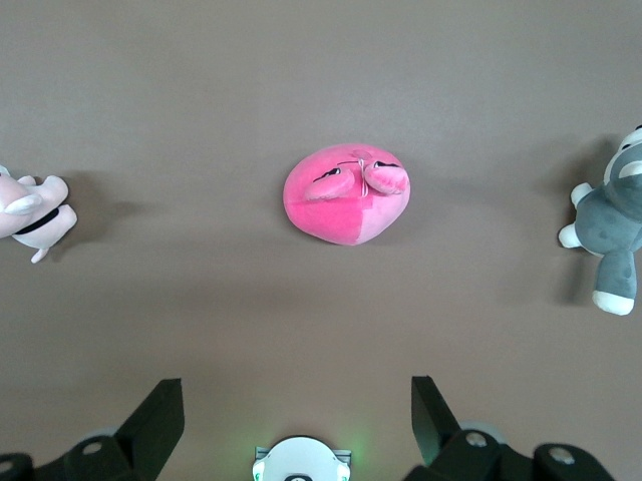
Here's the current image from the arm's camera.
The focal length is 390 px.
I'd like the distance from the camera to point (x=478, y=144). (in centimeters) Round it. Format: JSON
Answer:
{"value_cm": 64}
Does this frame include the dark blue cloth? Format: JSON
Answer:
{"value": false}
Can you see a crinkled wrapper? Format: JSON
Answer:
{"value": false}
More than 80 cm between the camera and point (x=238, y=68)? Format: JSON
Answer:
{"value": false}
